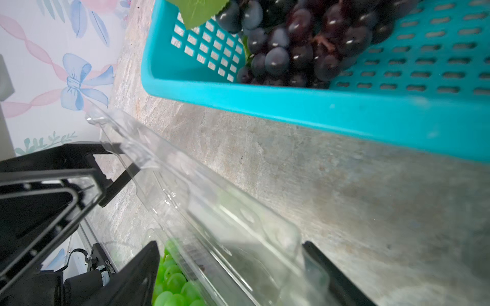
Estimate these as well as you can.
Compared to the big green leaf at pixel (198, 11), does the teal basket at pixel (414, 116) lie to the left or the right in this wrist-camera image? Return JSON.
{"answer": "right"}
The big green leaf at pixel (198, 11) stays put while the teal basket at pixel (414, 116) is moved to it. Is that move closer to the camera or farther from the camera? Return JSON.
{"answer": "farther"}
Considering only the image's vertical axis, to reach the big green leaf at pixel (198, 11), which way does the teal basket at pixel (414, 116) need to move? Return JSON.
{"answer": "up"}
